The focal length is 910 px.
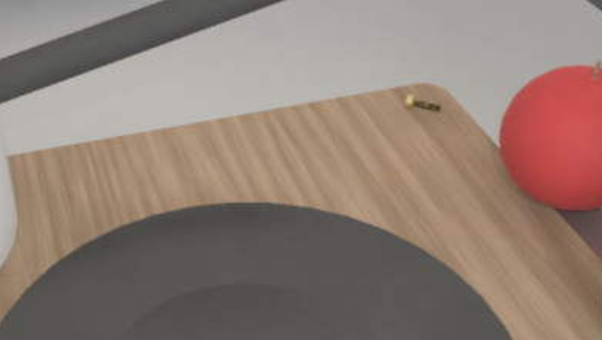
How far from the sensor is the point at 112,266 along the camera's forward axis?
18.12 inches

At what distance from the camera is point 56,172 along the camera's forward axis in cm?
54.3

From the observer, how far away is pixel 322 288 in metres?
0.465

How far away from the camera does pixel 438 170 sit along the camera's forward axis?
558mm

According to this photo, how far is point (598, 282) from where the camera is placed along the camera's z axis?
48.6cm

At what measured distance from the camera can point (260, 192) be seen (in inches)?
21.05

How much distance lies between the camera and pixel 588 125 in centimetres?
48.5
